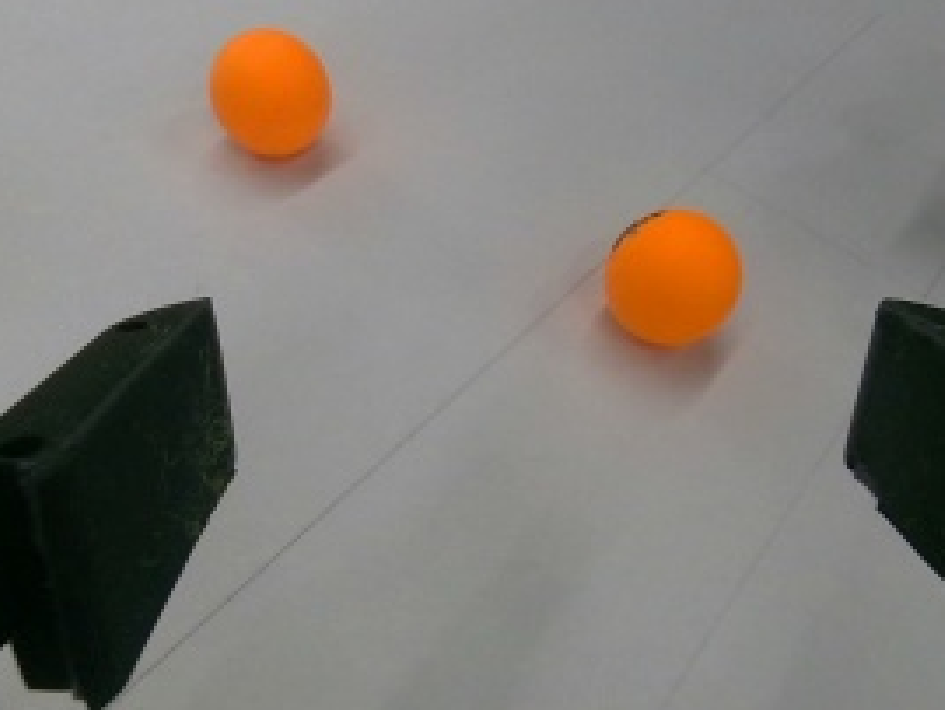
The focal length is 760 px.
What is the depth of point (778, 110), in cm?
32.9
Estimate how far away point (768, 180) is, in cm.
29.7
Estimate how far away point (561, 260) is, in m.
0.26
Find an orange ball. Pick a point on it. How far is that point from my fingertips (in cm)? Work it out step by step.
Where the fingertips would meet: at (526, 373), depth ~ 10.8 cm
Orange ball: at (267, 78), depth ~ 24.2 cm
Ahead = object depth - fingertip depth = 24.2 - 10.8 = 13.4 cm
Right of the fingertips ~ -7.7 cm
Down from the fingertips ~ -10.0 cm
Total distance = sqrt(ahead**2 + right**2 + down**2) = sqrt(13.4**2 + (-7.7)**2 + (-10.0)**2) = 18.4 cm
